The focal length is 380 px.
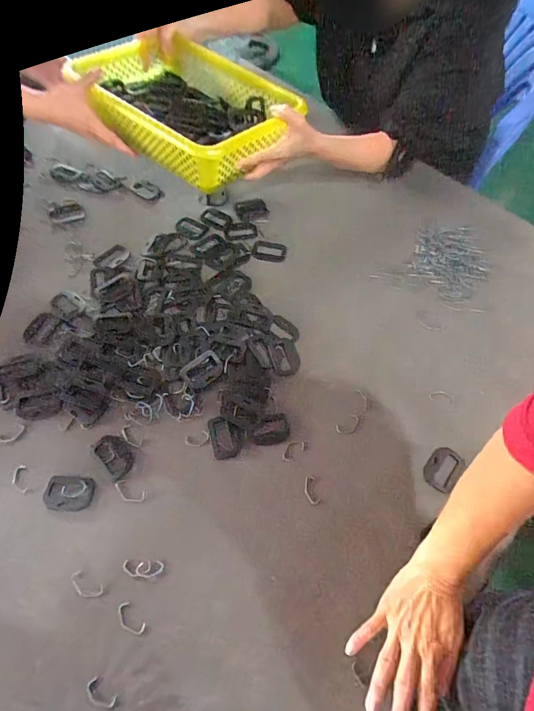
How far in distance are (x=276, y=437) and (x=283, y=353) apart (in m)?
0.134

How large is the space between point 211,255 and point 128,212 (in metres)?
0.197

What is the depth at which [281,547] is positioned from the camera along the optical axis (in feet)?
1.588

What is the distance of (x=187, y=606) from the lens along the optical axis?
452 mm

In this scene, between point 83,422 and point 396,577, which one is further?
point 83,422

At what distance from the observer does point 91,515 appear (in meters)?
0.485

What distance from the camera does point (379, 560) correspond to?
0.474 meters

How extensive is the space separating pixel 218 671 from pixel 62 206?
2.520ft

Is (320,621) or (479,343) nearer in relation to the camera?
(320,621)

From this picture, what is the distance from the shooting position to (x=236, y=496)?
1.670 feet

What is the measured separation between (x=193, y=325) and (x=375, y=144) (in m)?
0.472

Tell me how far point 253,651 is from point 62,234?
0.718 m

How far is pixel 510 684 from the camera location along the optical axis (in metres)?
0.336

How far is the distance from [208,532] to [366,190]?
0.704 metres

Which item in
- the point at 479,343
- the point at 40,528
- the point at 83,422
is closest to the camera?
the point at 40,528

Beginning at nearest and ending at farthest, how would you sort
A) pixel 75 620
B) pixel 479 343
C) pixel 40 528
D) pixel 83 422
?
pixel 75 620, pixel 40 528, pixel 83 422, pixel 479 343

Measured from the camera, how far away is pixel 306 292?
665 mm

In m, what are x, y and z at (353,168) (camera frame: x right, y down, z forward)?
(0.169, -0.364, 0.749)

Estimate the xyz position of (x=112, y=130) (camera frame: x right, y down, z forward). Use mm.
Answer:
(-256, -374, 637)

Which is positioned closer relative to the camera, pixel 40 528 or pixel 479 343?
pixel 40 528

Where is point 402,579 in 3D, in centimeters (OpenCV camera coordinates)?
(15.2, 25.2, 43.2)

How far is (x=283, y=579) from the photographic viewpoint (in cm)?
46.8

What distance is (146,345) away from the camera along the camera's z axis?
59.3 cm
